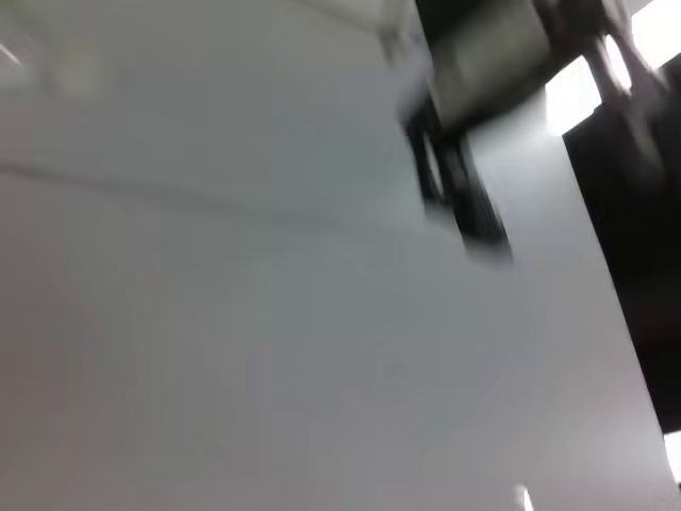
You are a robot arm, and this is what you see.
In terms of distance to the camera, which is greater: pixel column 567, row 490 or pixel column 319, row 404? Pixel column 567, row 490, I'd say.
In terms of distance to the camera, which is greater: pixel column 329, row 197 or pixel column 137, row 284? Pixel column 329, row 197, I'd say.
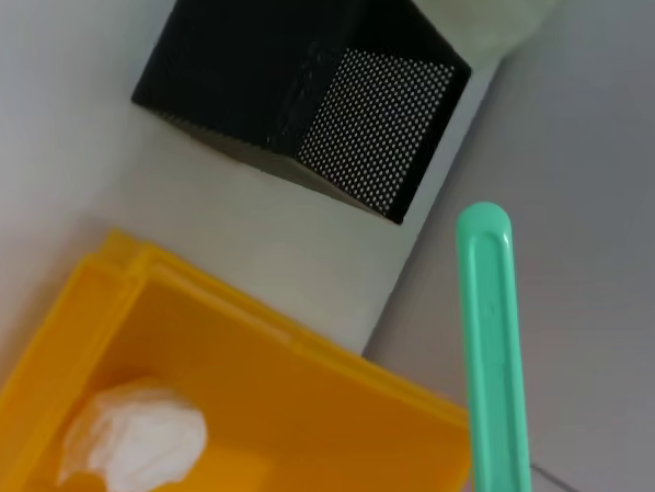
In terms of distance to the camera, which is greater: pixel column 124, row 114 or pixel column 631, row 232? Pixel column 631, row 232, I'd say.
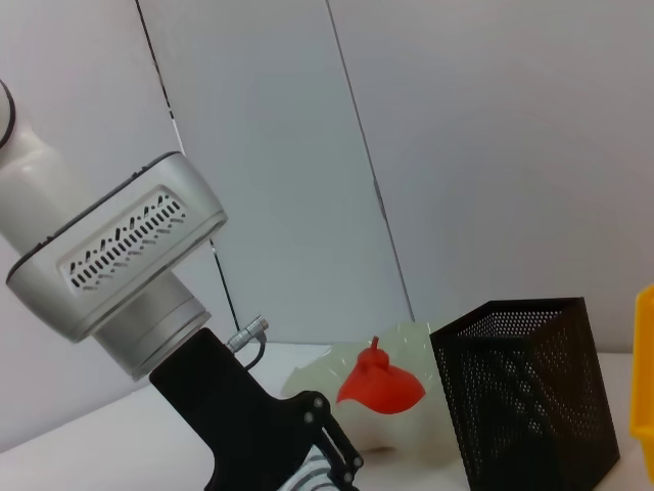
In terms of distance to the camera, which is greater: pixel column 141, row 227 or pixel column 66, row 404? Pixel column 66, row 404, I'd say.
